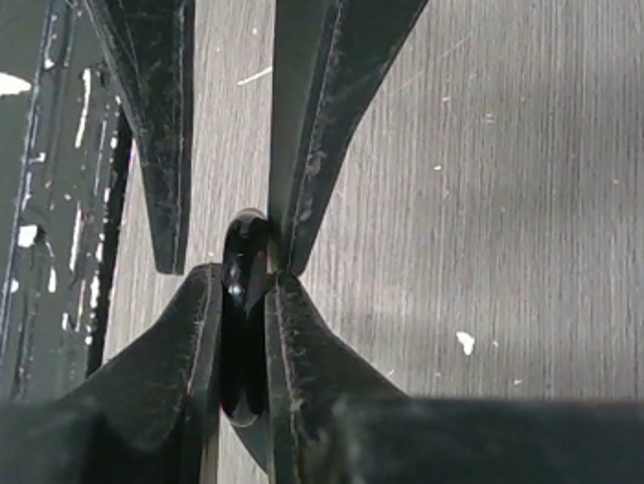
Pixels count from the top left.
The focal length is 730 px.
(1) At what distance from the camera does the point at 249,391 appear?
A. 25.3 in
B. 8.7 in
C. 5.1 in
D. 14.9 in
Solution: C
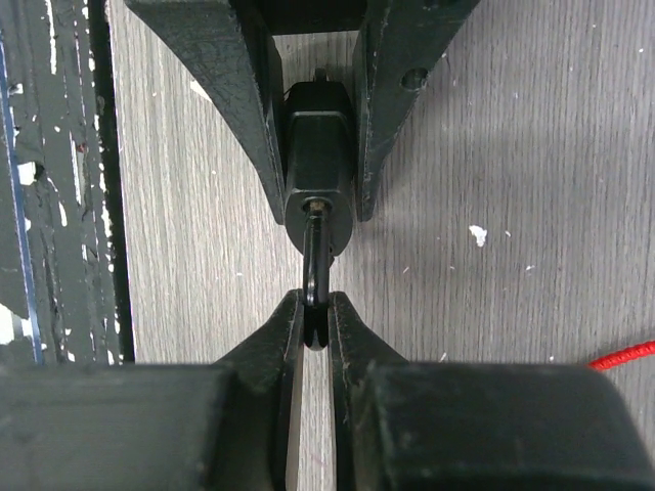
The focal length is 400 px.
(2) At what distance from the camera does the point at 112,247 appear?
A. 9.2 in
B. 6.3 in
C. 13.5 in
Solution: A
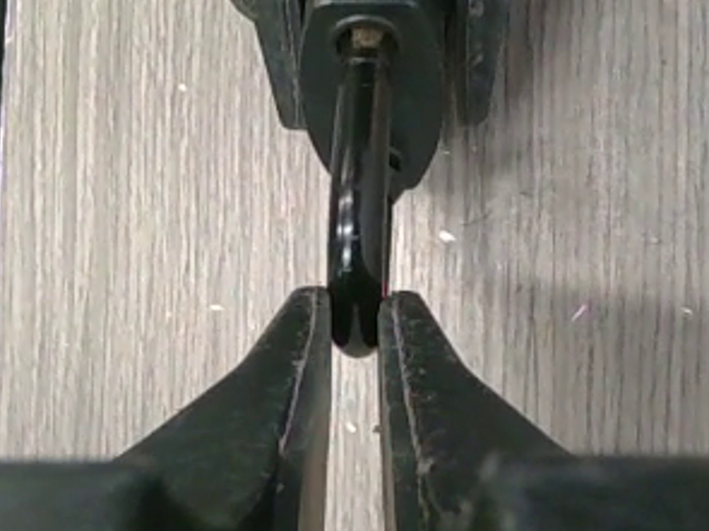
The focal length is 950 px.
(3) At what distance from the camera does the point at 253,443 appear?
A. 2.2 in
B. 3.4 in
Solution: B
